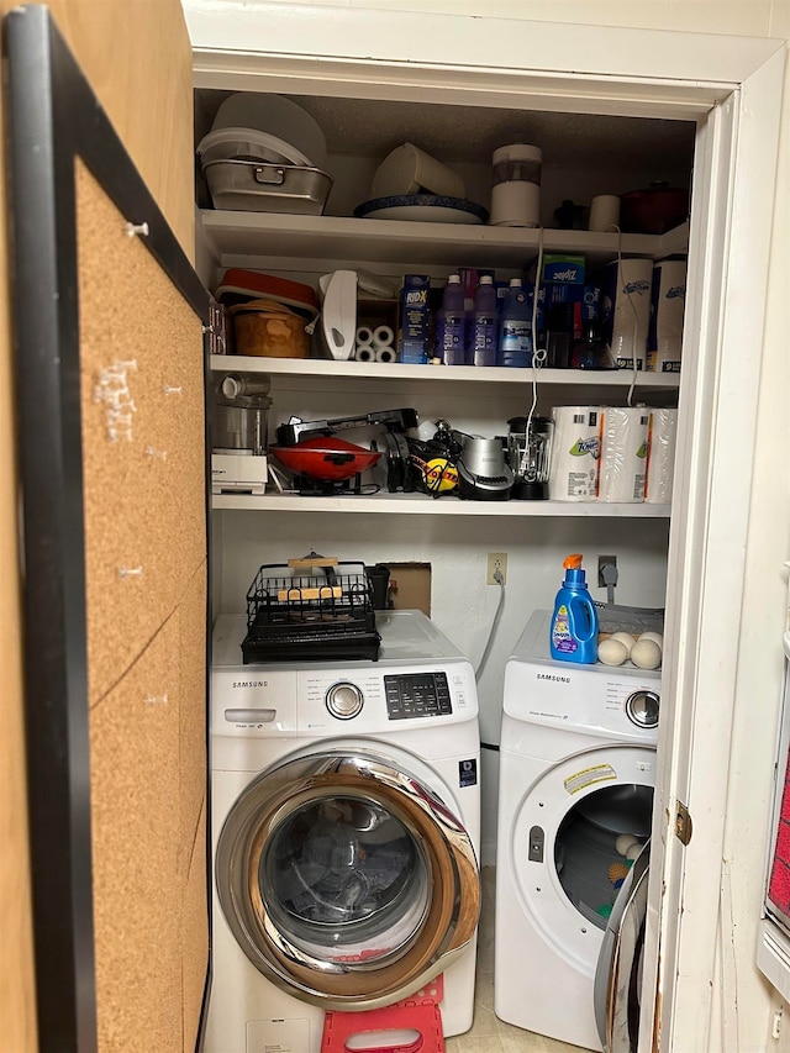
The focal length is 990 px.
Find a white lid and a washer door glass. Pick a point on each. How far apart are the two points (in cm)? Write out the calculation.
White lid: at (274, 121), depth ≈ 237.6 cm
Washer door glass: at (346, 879), depth ≈ 232.4 cm
Offset in the image plane ≈ 180.2 cm
Depth offset = 237.6 - 232.4 = 5.2 cm
Total distance = sqrt(offset in the image plane^2 + depth offset^2) = sqrt(180.2^2 + 5.2^2) = 180.3 cm
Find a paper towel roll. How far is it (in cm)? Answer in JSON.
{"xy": [667, 316], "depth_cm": 244.6}
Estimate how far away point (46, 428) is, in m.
0.954
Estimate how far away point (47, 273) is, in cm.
94.6
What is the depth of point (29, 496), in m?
0.957
